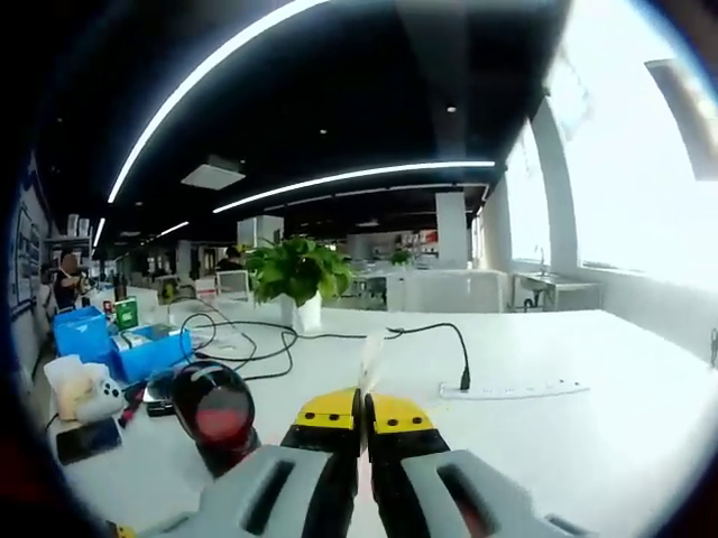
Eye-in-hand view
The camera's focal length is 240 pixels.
quick check: pixel <498, 176> or pixel <186, 311> closer to cam? Pixel <186, 311>
What's the z-distance of pixel <227, 387> from the camera? 0.18 meters
Estimate the camera's range to pixel <530, 296>. 2.08 meters
Let me know the depth of pixel <291, 315>. 0.75 meters
Guess how far pixel <397, 163> is from the lens. 3.55 meters
Has pixel <218, 181> got more than 5.5 meters of space between it and the camera? No
Measure pixel <186, 311> to pixel <291, 315>, straight line. 0.76 meters
How much distance lies between pixel <218, 181> and pixel <530, 296>, point to point? 4.75 meters
